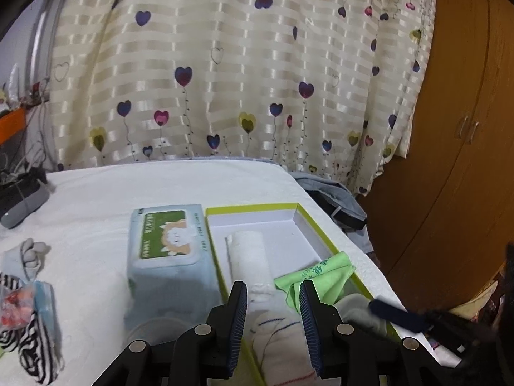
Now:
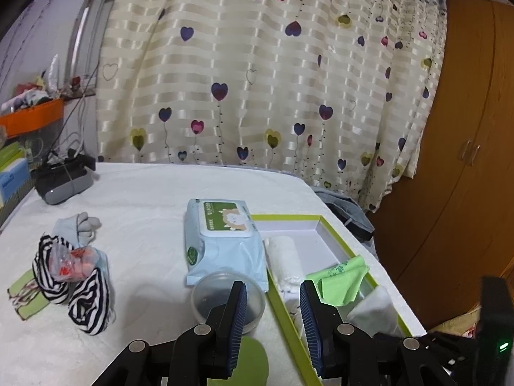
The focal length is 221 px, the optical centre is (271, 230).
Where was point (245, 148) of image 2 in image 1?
[216, 136]
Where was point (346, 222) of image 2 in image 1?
[334, 211]
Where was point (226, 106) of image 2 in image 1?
[191, 91]
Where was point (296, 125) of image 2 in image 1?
[272, 105]
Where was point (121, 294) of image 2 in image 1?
[69, 333]
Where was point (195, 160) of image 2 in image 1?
[162, 154]
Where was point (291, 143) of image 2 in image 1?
[268, 125]
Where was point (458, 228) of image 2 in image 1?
[458, 211]
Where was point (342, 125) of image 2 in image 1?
[325, 102]
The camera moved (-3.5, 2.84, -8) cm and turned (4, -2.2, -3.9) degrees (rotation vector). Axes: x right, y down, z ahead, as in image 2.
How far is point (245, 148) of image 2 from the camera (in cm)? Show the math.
In image 1: (216, 136)
Lens distortion: too large to triangulate
Depth by eye ≈ 71.2 cm
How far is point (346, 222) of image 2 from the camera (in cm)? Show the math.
In image 1: (334, 211)
Lens distortion: small
Corrected for the turn = (334, 211) rotated by (-4, 2.2, 3.9) degrees = (344, 231)
Parallax in y = 231 − 222 = 9 px, too small to triangulate
Depth by eye ≈ 72.8 cm
